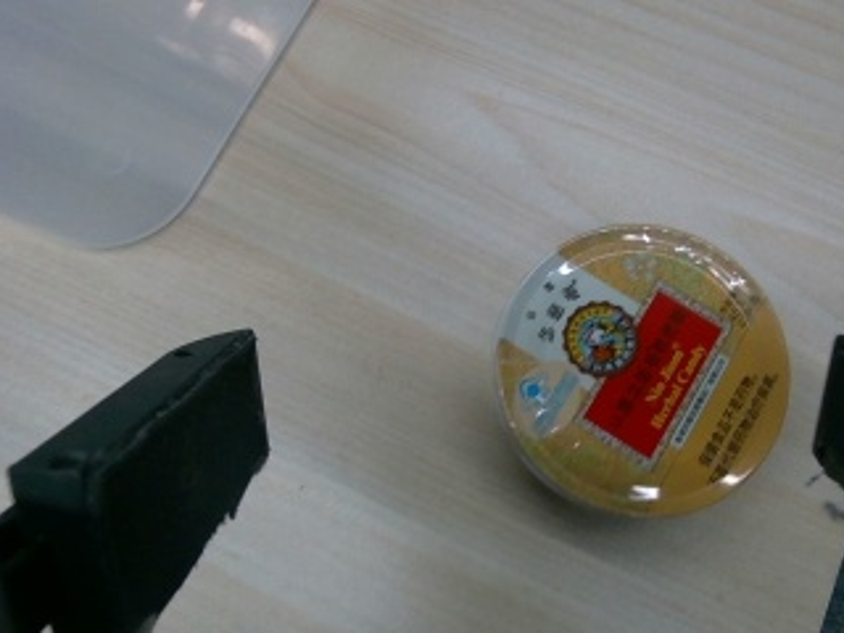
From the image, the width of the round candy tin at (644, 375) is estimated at 68 mm.
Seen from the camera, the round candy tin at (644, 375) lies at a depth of 134 mm.
